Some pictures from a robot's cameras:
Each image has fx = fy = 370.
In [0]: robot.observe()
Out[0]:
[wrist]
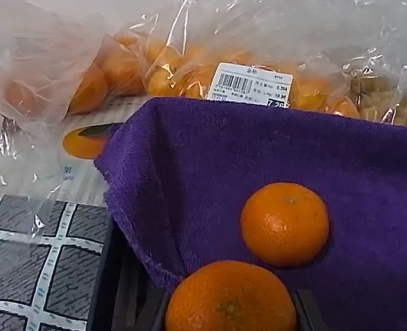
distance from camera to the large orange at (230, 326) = 8.6 centimetres
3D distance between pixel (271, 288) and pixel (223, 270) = 1.5 centimetres
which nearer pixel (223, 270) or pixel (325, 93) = Pixel (223, 270)
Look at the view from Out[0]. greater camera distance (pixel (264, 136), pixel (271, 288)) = Pixel (264, 136)
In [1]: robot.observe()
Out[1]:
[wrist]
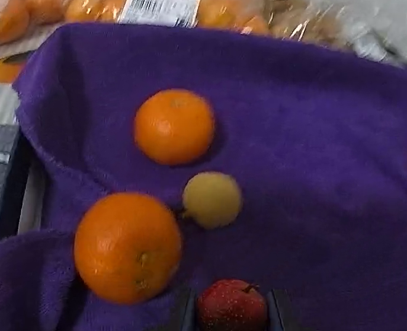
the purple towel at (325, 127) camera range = 23.0 centimetres
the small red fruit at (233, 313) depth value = 10.9 centimetres
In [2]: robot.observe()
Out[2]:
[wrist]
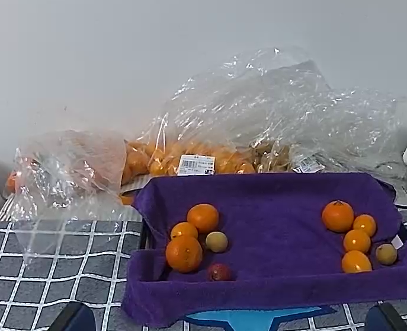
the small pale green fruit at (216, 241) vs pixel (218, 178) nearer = The small pale green fruit at (216, 241)
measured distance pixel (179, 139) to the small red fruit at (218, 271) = 27.8 centimetres
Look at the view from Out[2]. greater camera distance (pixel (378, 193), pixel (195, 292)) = Pixel (378, 193)
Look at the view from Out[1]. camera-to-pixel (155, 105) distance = 17.4 centimetres
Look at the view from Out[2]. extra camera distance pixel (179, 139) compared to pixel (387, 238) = 17.9 centimetres
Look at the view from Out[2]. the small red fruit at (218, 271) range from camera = 37.5 centimetres
